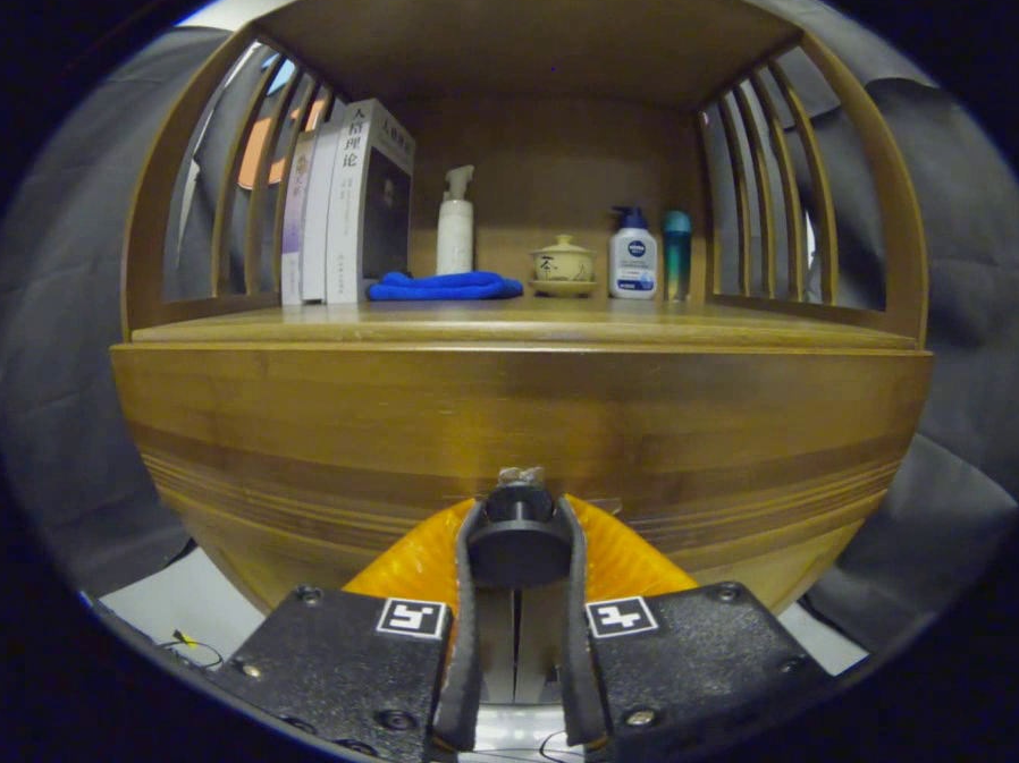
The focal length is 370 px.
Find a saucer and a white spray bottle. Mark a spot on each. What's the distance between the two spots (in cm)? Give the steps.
Saucer: pixel (563, 289), depth ≈ 40.2 cm
White spray bottle: pixel (455, 223), depth ≈ 41.4 cm
Difference in the image plane ≈ 16.3 cm
Depth difference = 41.4 - 40.2 = 1.2 cm
Straight-line distance = sqrt(difference in the image plane^2 + depth difference^2) = sqrt(16.3^2 + 1.2^2) = 16.3 cm
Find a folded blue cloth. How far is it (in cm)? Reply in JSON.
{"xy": [445, 286], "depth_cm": 33.4}
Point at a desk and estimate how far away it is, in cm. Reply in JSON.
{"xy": [527, 327], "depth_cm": 12.7}
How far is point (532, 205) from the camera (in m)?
0.451
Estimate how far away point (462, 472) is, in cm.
13.2
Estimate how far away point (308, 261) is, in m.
0.311
